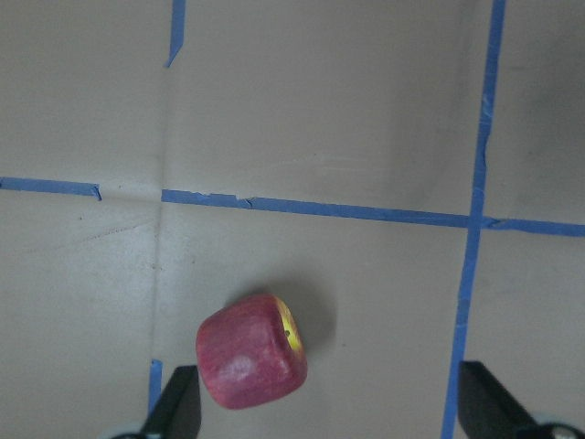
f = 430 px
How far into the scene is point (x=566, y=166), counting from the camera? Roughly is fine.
The camera is 13 inches from point (x=566, y=166).

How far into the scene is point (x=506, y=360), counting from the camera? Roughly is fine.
The camera is 14 inches from point (x=506, y=360).

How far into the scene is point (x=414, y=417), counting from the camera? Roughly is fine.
The camera is 14 inches from point (x=414, y=417).

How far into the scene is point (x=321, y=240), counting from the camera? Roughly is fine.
The camera is 13 inches from point (x=321, y=240).

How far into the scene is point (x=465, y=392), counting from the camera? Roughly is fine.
The camera is 5 inches from point (x=465, y=392).

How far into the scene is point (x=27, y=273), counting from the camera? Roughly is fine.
The camera is 14 inches from point (x=27, y=273).

